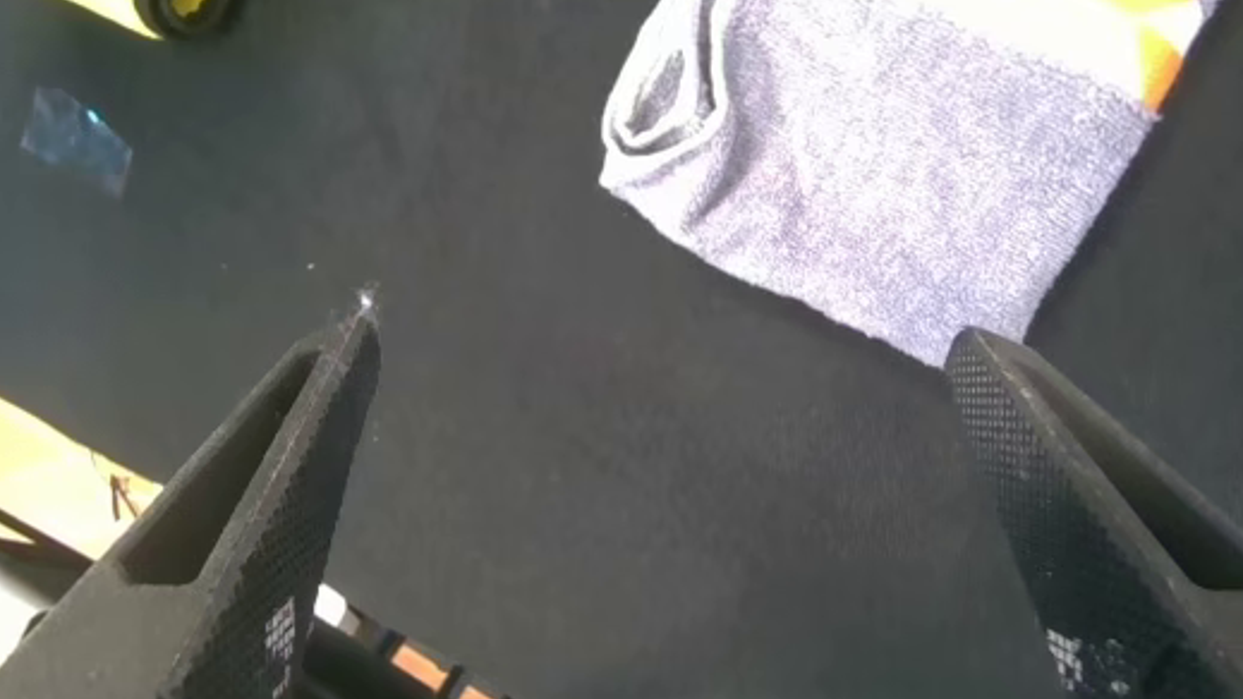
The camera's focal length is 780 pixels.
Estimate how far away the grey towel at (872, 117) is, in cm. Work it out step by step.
Real span ≈ 15.9 cm
Edge pixels: (651, 17), (1094, 218)
Span in pixels = √((1094 - 651)² + (218 - 17)²) = 486 px
Depth = focal length · real span / span in pixels = 780 · 15.9 / 486 = 25.5 cm
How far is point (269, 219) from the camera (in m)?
0.36
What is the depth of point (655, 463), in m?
0.34
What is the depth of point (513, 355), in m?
0.34
